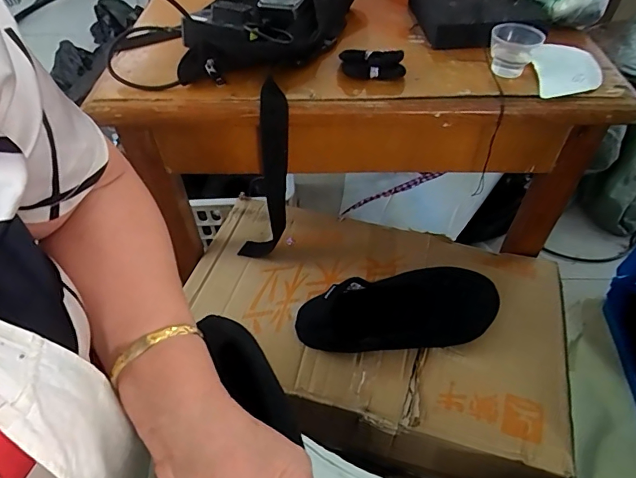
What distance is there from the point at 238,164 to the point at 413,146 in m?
0.22

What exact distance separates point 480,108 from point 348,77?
0.499 feet

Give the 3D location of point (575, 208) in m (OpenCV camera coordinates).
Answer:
(0.693, -0.082, 1.159)

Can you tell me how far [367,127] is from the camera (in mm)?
491

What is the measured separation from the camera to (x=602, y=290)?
3.208 feet

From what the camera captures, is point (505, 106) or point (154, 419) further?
point (505, 106)

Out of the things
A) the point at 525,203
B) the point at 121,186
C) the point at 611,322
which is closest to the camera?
the point at 121,186

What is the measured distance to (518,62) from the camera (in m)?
0.49

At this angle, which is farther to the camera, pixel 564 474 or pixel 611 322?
pixel 611 322

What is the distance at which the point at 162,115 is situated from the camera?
482 millimetres

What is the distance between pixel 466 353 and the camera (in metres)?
0.57

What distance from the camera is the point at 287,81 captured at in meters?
0.50

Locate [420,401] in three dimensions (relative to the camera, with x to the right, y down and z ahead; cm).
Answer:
(13.1, 20.6, 55.8)

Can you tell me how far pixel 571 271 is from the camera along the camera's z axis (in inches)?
40.50

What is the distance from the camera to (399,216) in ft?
3.31

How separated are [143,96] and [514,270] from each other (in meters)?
0.57

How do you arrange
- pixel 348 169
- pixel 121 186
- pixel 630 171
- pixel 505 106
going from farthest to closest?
1. pixel 630 171
2. pixel 348 169
3. pixel 505 106
4. pixel 121 186

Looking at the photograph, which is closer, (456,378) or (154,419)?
(154,419)

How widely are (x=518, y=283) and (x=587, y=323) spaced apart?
15.74 inches

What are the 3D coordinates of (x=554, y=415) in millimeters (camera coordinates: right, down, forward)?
(287, 213, 529)

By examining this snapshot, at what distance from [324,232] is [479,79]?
331mm

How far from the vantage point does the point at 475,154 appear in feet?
1.75

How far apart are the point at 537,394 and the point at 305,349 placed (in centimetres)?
29.6
